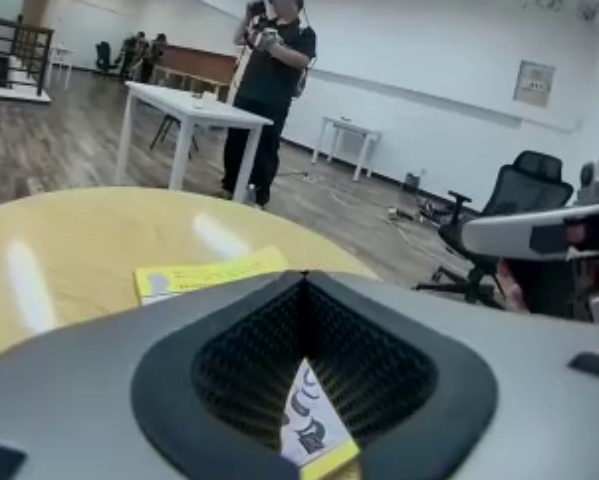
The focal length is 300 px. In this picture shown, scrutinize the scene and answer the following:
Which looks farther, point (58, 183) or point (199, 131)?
point (199, 131)

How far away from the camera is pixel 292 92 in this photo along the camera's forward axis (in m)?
1.860

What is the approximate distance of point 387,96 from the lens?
3863mm

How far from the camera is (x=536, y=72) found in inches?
108.30

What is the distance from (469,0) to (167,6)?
5.388 m

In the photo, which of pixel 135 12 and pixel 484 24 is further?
pixel 135 12

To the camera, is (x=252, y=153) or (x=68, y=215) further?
(x=252, y=153)

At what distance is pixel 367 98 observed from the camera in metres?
4.026

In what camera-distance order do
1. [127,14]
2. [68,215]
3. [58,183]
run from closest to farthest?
[68,215] → [58,183] → [127,14]

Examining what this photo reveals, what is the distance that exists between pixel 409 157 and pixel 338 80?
5.489ft

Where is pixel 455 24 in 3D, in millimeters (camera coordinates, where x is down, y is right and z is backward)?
(-2747, 2192, -3020)

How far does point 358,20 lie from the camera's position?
365.6 cm

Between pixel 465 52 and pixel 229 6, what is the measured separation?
3.926m

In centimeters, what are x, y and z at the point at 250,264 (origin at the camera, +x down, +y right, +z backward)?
(3.3, -6.2, -39.5)

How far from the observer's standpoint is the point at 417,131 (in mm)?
3816

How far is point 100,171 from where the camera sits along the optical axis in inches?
78.67

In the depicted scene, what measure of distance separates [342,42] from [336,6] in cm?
66.2

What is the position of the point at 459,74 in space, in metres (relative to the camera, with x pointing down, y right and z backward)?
(-2.062, 2.187, -3.250)

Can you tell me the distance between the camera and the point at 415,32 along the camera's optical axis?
3321 millimetres

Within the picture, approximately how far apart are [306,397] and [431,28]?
14.948 ft

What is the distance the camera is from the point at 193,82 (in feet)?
17.852

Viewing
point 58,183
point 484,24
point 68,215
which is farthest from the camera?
point 484,24

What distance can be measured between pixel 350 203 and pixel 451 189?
1788mm
